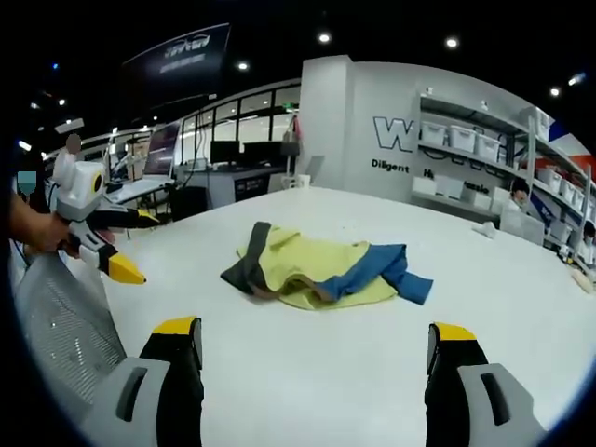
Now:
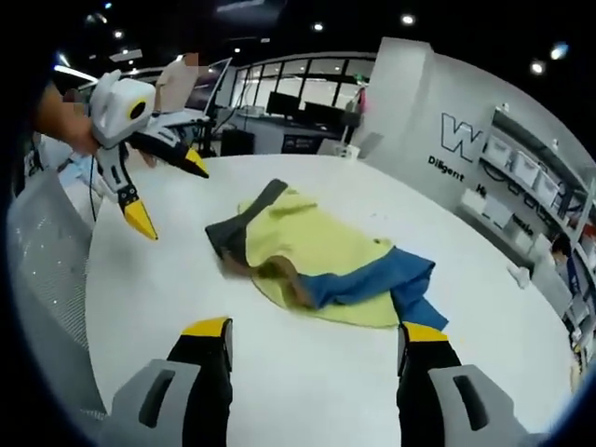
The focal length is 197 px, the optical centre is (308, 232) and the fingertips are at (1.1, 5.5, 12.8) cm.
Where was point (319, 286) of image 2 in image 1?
[331, 286]
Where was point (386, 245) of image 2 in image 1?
[364, 245]
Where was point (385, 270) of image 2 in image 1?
[370, 262]
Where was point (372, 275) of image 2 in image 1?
[363, 268]
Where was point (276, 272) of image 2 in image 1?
[295, 287]
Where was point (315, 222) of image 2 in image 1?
[304, 245]
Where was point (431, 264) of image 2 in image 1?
[403, 246]
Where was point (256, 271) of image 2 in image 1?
[280, 292]
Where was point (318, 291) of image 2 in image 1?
[332, 289]
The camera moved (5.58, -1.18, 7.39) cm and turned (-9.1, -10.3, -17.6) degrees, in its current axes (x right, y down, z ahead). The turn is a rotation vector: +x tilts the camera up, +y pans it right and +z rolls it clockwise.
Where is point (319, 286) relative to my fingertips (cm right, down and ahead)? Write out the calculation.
Match in image 1: (331, 286)
Lens distortion: small
Without the rotation = (331, 286) rotated by (9.1, 10.3, 17.6) degrees = (353, 265)
Disparity in x = 353 - 319 = 34 px
Pixels from centre = 353 - 308 = 45 px
Depth = (focal length * move right - pixels from centre * move ahead) / disparity = (197 * 5.58 - 45 * 7.39) / 34 = (1099.26 - 332.55) / 34 = 766.71 / 34 = 22.6 cm
Right of the camera ≈ 1.2 cm
Down from the camera ≈ 6.4 cm
Offset = (right, down, depth) - fingertips = (1.2, 6.4, 22.6) - (1.1, 5.5, 12.8) = (0.1, 0.9, 9.8) cm
Between the fingers? no
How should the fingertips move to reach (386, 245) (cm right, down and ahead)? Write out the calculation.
Match in image 1: (364, 245)
Lens distortion: too large to triangulate
Depth ≈ 33.7 cm
Right of the camera ≈ 14.1 cm
Down from the camera ≈ 2.3 cm
Offset = (right, down, depth) - fingertips = (14.1, 2.3, 33.7) - (1.1, 5.5, 12.8) = (13.0, -3.2, 20.9) cm
Between the fingers? no
